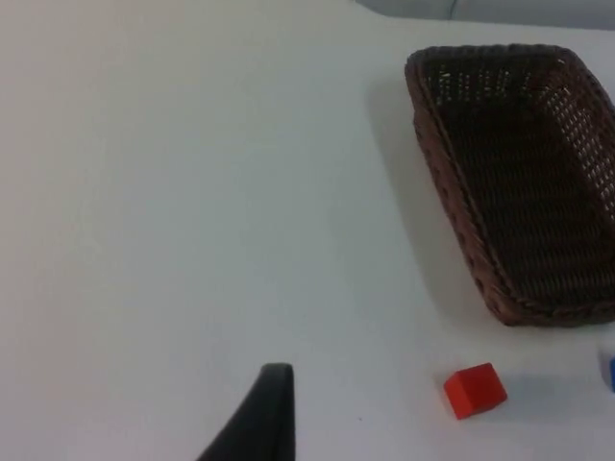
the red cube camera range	42.2 cm
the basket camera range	51.9 cm
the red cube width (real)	4.0 cm
